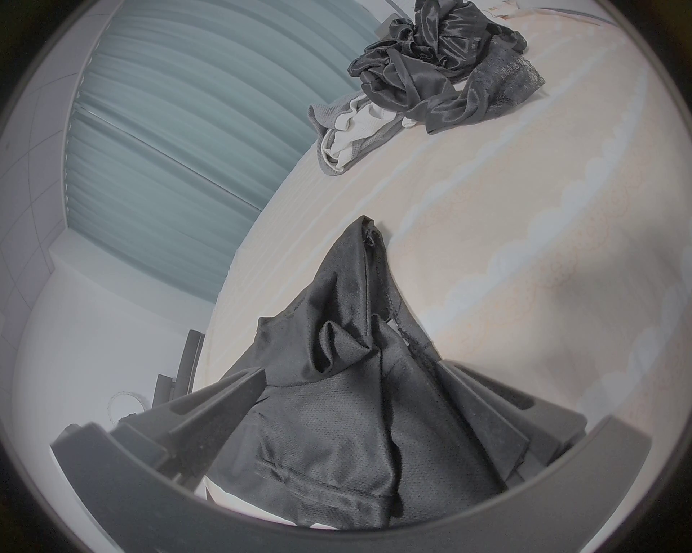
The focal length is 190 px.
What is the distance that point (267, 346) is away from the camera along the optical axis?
0.182 meters

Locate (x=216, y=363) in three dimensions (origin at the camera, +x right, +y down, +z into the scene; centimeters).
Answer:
(-38.2, 25.9, 45.8)

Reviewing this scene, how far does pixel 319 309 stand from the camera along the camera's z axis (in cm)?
12.2

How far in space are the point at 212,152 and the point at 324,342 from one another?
65.19 inches

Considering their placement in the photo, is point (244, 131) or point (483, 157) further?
point (244, 131)

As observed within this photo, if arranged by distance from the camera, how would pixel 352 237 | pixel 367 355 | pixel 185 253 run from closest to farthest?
pixel 367 355, pixel 352 237, pixel 185 253

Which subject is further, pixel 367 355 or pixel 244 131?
pixel 244 131

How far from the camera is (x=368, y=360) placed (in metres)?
0.102

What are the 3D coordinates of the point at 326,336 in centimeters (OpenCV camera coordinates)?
(-1.1, 3.6, 11.0)

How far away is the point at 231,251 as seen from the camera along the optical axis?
65.47 inches

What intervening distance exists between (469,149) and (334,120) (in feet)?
0.716

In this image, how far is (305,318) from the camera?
4.64 inches

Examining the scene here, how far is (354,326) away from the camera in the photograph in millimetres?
113

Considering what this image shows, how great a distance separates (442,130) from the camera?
0.485 feet

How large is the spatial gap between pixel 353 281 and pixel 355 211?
4.33 inches

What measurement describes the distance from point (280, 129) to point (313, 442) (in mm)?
1542

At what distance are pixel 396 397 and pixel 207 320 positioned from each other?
274.1cm

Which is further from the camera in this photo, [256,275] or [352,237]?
[256,275]

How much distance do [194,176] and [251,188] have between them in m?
0.496

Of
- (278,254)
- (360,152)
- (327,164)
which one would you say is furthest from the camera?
(278,254)

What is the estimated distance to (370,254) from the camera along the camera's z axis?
13.6 cm

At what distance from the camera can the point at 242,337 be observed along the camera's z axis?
1.113 ft

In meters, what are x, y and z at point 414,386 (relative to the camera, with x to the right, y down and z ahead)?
(0.034, 0.054, 0.080)
